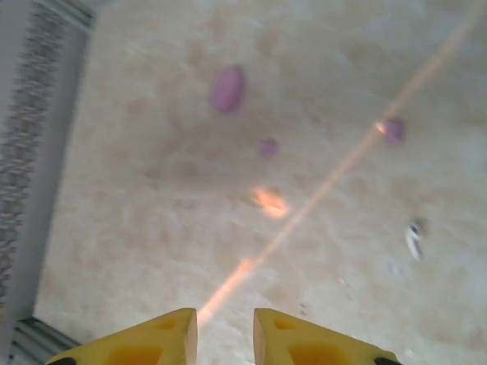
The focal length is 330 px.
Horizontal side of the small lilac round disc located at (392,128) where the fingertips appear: left
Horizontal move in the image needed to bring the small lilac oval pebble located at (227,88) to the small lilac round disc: right.
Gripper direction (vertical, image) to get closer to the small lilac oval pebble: up.
